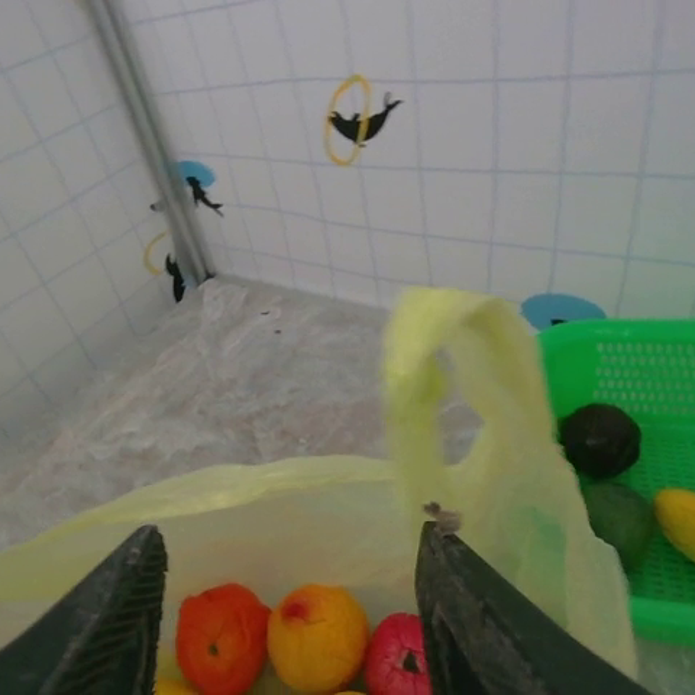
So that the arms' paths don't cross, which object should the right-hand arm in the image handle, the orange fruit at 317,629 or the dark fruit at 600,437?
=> the dark fruit
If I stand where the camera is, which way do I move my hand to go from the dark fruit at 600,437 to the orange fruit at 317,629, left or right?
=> left
